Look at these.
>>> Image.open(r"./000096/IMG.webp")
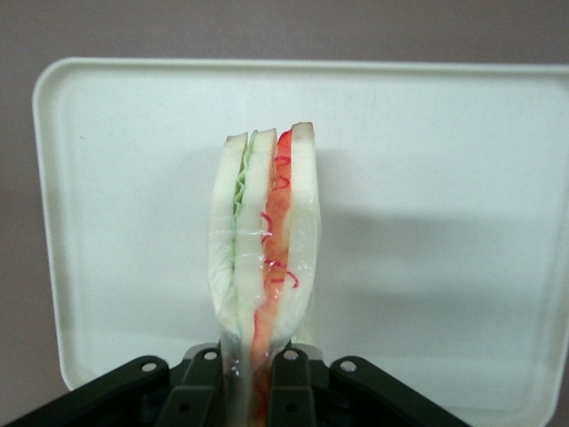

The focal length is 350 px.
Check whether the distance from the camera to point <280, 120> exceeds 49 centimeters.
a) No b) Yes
a
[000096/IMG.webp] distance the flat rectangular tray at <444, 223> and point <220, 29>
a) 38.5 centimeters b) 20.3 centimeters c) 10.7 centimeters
b
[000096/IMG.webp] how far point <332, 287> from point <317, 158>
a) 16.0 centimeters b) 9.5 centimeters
b
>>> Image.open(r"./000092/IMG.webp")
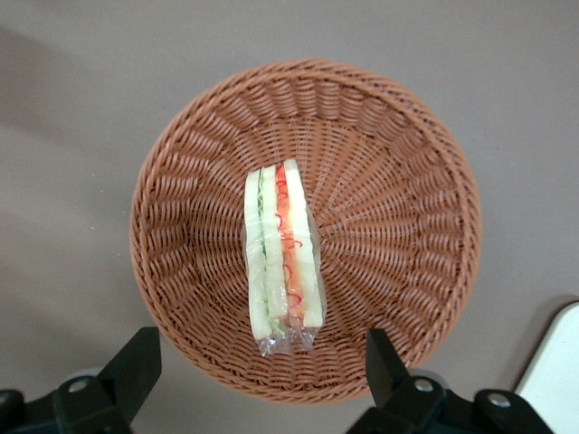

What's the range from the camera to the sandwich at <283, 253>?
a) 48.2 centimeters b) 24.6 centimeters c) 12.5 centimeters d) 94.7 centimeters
b
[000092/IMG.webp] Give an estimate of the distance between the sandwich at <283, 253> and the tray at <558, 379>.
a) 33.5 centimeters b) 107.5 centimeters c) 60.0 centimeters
a
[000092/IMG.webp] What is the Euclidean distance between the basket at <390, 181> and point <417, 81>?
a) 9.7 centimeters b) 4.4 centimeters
a
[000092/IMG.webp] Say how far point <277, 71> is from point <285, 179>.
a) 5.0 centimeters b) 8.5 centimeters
b
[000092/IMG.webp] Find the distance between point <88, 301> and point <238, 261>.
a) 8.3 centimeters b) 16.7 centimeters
b
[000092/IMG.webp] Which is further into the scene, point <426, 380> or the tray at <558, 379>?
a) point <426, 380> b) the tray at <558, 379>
b
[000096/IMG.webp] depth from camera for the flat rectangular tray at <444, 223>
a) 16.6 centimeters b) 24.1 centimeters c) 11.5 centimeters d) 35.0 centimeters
b
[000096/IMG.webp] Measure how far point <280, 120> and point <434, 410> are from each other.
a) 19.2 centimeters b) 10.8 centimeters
a
